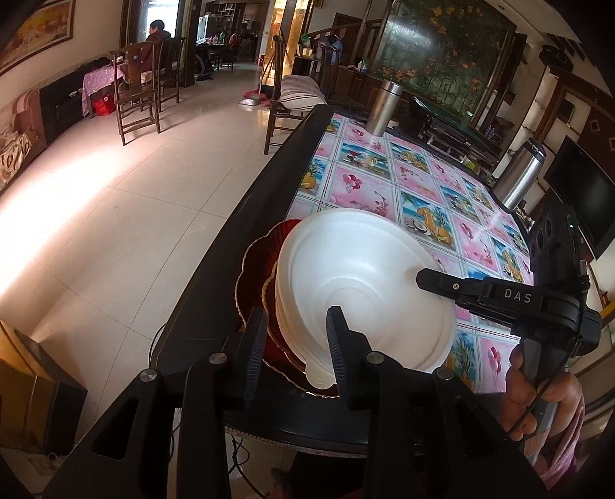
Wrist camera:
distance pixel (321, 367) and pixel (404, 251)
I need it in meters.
0.134 meters
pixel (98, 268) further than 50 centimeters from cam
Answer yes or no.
Yes
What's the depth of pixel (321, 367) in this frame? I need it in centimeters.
13.0 centimeters
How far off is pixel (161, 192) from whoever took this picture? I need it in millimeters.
1366 millimeters
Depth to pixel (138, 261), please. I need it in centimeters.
103.9 centimeters
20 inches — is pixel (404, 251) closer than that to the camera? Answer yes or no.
Yes
